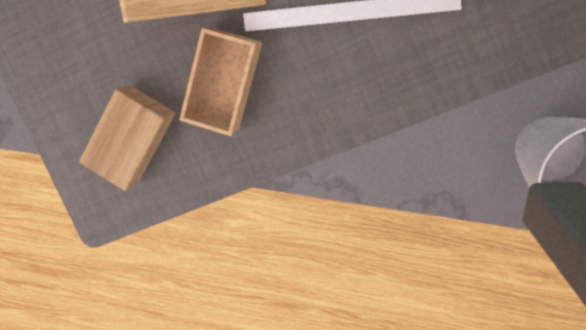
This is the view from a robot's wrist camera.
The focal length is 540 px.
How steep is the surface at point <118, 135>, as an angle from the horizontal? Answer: 0 degrees.
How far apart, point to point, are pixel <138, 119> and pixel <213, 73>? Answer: 7 centimetres.
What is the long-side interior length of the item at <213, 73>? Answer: 6 centimetres.
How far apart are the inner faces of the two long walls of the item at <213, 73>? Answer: 4 centimetres.
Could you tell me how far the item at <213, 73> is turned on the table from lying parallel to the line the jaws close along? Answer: 73 degrees.
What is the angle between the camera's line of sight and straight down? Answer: 16 degrees.
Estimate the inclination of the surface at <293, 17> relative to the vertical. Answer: 90 degrees.
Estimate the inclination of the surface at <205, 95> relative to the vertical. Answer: 90 degrees.
